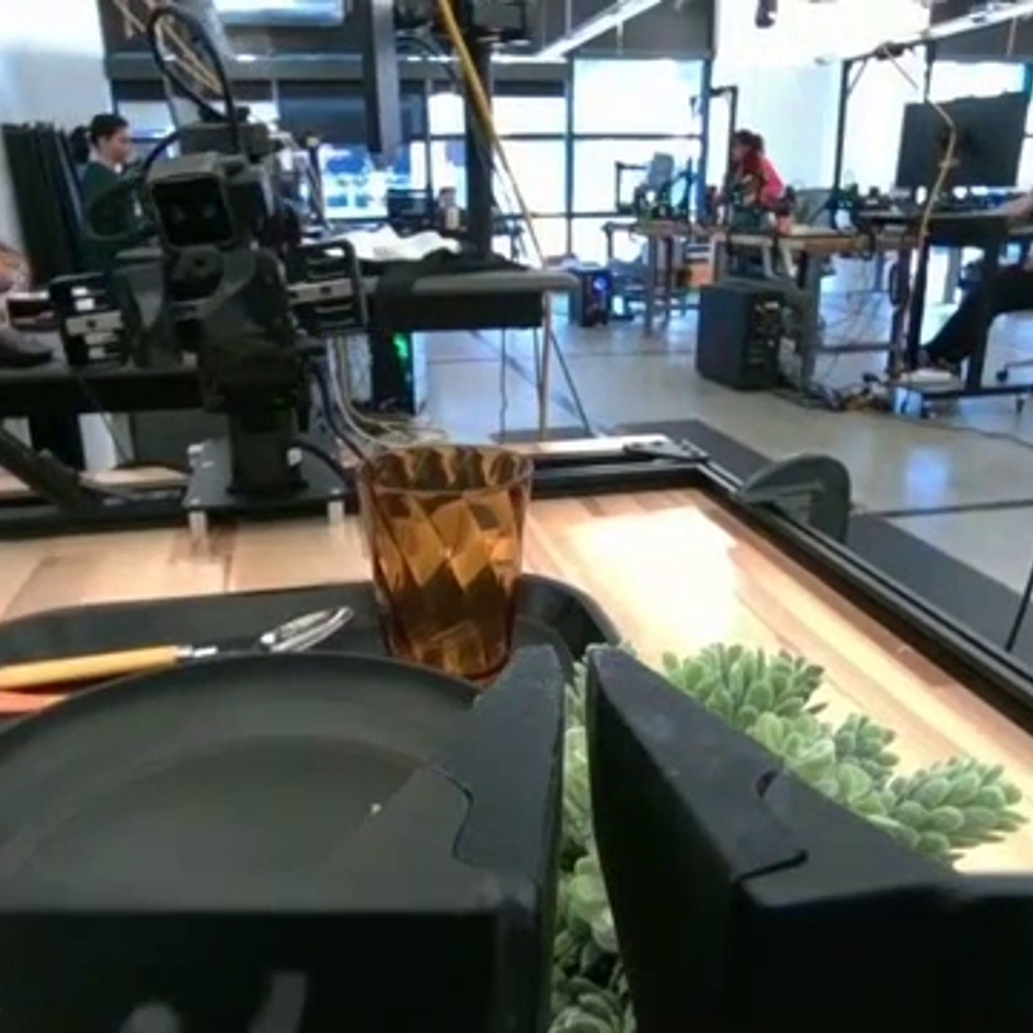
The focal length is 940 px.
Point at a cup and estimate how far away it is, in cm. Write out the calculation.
Pixel: (431, 604)
Endpoints: (374, 562), (520, 562)
Size in pixels = 520 - 374 = 146 px
Physical size ≈ 7.4 cm
Distance from the camera = focal length · physical size / size in pixels = 940 · 7.4 / 146 = 47.6 cm
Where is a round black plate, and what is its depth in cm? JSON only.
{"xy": [202, 773], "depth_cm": 40.2}
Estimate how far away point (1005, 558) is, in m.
3.046
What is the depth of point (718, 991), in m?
0.068
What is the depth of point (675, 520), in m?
0.737
